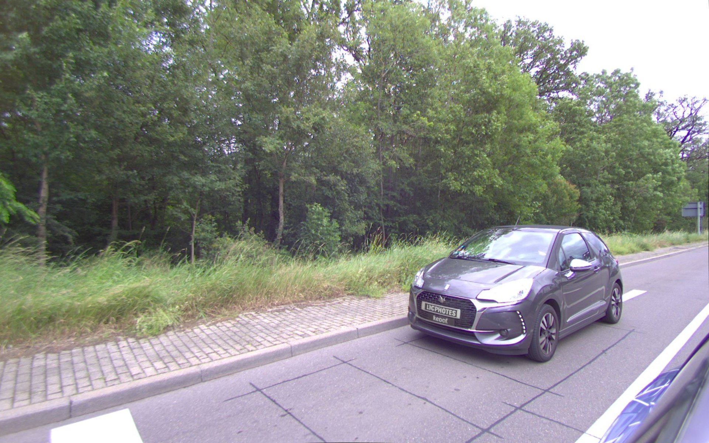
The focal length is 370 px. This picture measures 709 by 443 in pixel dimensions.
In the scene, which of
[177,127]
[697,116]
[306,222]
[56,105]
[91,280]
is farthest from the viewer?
[697,116]

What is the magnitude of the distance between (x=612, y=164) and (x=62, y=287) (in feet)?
130

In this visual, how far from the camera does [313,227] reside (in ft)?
37.4

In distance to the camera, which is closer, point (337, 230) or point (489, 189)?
point (337, 230)

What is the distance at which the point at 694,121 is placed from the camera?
5037 cm

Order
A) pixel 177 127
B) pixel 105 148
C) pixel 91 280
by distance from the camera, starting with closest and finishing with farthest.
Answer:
pixel 91 280
pixel 105 148
pixel 177 127

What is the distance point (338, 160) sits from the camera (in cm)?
1160

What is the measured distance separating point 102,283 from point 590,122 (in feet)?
110

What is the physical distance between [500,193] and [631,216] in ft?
64.5

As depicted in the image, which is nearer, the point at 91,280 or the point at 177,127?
the point at 91,280

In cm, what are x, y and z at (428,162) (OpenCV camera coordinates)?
(414, -279, 1930)

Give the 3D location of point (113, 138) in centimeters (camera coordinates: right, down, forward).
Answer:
(-592, -190, 920)

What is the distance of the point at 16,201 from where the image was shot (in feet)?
25.9

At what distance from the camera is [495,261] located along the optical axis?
4.50m

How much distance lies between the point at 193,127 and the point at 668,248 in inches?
945

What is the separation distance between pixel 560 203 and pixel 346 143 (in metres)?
17.9

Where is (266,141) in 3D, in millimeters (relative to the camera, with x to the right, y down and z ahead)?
(-2285, -1986, 10021)

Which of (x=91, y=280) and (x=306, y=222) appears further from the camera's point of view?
(x=306, y=222)

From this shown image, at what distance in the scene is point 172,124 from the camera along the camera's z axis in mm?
10199

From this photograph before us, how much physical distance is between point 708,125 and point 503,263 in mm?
70359

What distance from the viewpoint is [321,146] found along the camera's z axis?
40.7ft

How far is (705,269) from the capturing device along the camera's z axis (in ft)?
38.4

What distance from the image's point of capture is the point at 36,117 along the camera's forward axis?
21.2 feet
